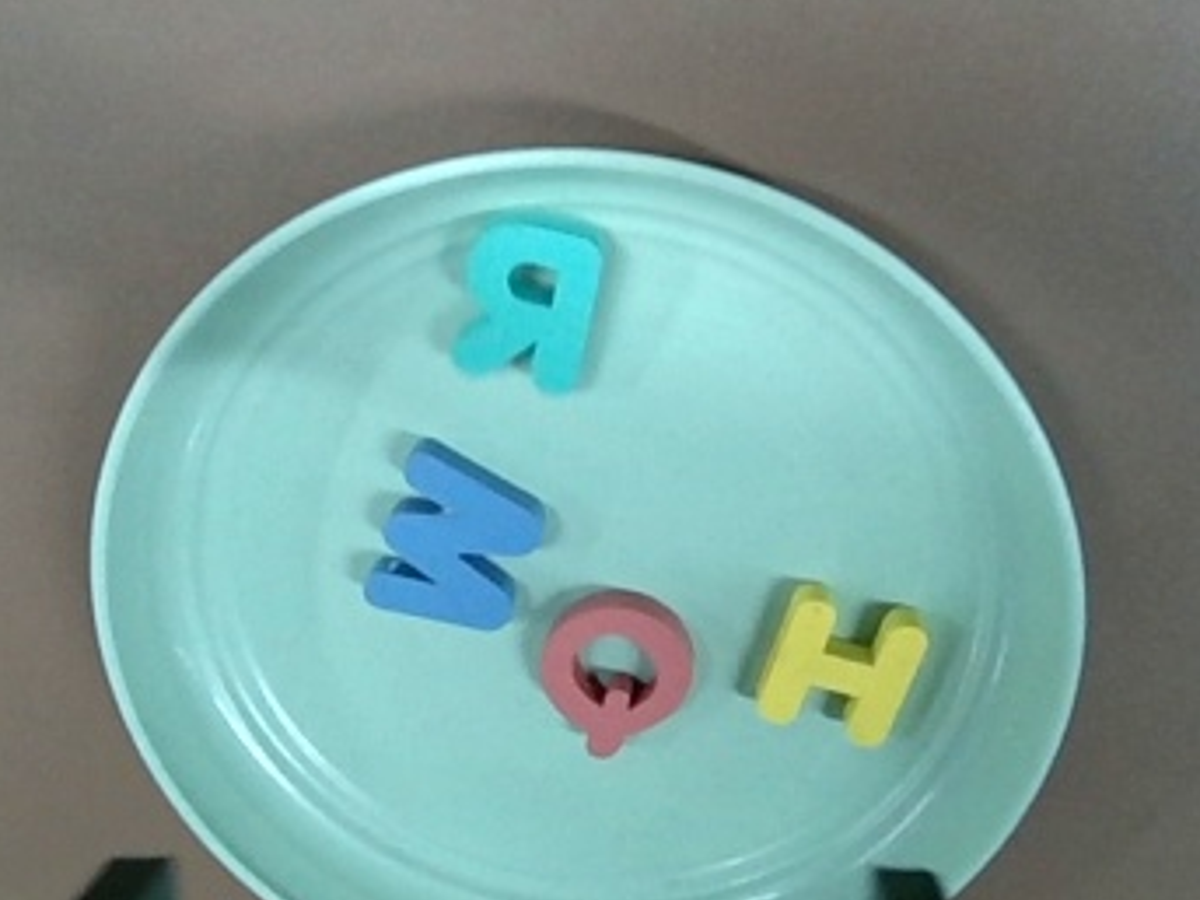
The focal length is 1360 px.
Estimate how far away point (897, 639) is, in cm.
28.6
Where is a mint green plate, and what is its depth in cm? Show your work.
Position in the image: (788, 414)
Edge pixels: (96, 584), (1079, 584)
Size in the image = 1079 - 96 = 983 px
Real size ≈ 19.7 cm
Depth = focal length * real size / size in the image = 1360 * 19.7 / 983 = 27.3 cm
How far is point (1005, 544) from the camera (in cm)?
27.3
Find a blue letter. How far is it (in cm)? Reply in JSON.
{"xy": [477, 520], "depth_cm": 28.3}
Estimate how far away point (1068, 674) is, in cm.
26.6
